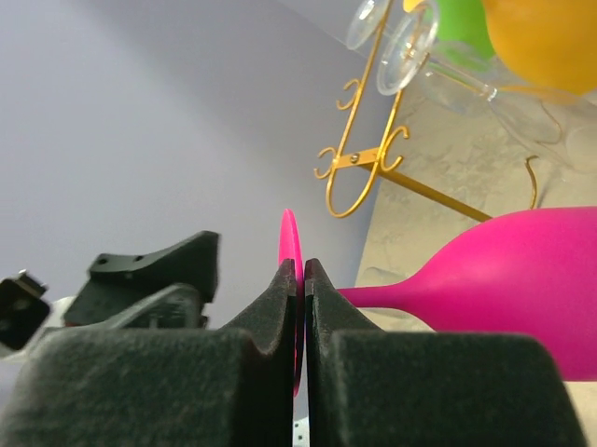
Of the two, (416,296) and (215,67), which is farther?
(215,67)

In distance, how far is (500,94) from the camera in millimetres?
291

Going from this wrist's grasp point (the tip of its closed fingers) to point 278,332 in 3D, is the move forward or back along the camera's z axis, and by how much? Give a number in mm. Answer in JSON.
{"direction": "back", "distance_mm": 73}

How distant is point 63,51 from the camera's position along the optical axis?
654mm

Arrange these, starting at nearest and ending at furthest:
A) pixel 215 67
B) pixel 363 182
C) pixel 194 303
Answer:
pixel 194 303
pixel 215 67
pixel 363 182

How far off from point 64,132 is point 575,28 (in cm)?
74.4

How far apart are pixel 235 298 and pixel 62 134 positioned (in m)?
0.446

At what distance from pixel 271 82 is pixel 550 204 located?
1.953ft

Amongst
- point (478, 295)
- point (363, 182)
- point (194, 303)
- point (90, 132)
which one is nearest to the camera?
point (478, 295)

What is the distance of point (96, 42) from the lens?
674mm

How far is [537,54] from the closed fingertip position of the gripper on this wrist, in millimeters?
278

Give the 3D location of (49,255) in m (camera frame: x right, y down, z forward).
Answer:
(-0.455, 0.048, 0.646)

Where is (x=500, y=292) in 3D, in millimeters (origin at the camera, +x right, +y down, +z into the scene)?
(71, 23, 131)

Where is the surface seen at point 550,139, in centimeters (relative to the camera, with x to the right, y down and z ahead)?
(21.5, -7.8, 31.6)

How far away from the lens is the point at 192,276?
10.87 inches

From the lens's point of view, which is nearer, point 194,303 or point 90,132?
point 194,303

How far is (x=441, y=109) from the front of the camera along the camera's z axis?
0.758m

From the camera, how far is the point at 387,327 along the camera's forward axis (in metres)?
0.702

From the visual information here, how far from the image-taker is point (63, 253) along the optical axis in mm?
655

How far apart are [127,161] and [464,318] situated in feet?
2.311

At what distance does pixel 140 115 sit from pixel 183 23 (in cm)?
21.3

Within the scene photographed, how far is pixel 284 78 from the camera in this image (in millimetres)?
825

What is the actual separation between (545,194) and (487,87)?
0.296 meters

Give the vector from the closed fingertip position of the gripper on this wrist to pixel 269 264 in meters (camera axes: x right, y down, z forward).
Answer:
(-0.076, 0.064, 0.652)

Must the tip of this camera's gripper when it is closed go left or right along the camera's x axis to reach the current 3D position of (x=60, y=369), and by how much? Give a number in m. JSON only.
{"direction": "left", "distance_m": 0.021}

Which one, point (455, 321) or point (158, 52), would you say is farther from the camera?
point (158, 52)

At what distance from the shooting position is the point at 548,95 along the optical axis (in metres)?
0.297
